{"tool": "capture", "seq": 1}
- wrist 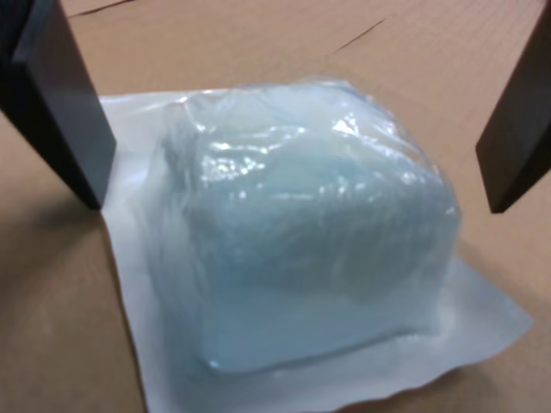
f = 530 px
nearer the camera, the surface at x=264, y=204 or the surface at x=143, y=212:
the surface at x=264, y=204
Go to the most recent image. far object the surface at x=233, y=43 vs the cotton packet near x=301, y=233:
the surface at x=233, y=43
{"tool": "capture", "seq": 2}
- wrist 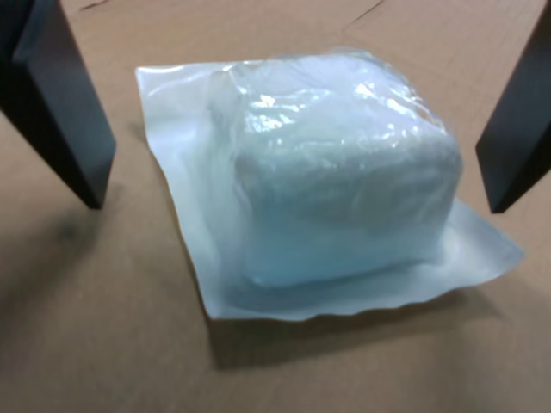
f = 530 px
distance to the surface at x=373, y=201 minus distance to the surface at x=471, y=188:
-0.052 m
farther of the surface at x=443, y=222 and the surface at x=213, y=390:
the surface at x=443, y=222
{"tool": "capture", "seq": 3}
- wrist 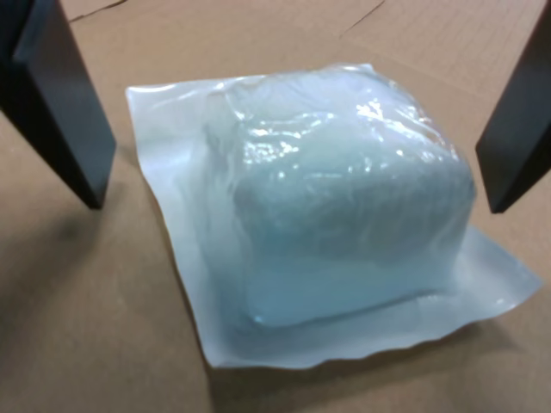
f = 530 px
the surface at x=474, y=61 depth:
0.217 m
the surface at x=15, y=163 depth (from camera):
0.128 m
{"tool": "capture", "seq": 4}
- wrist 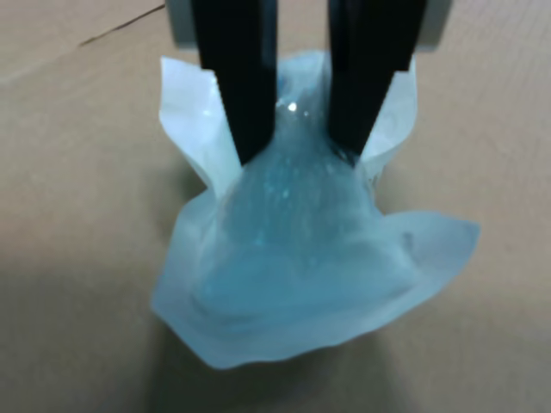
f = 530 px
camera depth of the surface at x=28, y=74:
0.169 m
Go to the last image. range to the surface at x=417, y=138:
0.182 m
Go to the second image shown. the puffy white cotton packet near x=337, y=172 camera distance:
0.099 m
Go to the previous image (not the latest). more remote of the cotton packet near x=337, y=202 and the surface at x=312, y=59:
the surface at x=312, y=59
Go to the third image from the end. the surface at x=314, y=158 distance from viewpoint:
0.100 m
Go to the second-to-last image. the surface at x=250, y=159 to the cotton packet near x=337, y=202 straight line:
0.018 m
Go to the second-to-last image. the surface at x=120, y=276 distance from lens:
0.111 m
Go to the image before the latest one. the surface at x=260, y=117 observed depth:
0.106 m
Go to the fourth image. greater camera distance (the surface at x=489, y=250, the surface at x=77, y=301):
the surface at x=489, y=250
